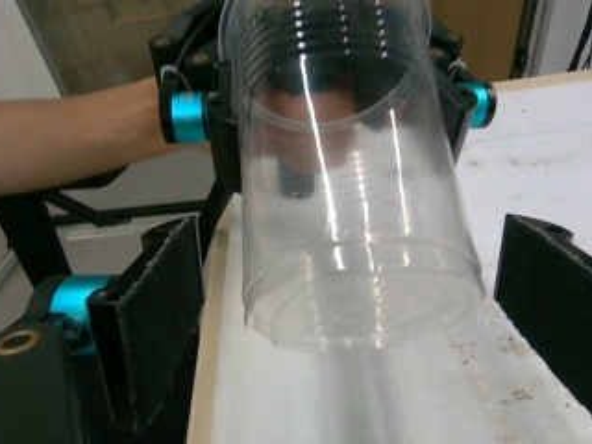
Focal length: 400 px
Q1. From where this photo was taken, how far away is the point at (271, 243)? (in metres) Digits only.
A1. 0.084

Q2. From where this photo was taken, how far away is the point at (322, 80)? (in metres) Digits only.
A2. 0.088

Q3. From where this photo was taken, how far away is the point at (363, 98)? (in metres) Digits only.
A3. 0.087

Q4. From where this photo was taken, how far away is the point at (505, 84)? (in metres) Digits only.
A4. 0.566

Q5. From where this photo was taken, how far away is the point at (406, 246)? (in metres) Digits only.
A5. 0.077

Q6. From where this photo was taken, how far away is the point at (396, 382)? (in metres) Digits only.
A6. 0.218

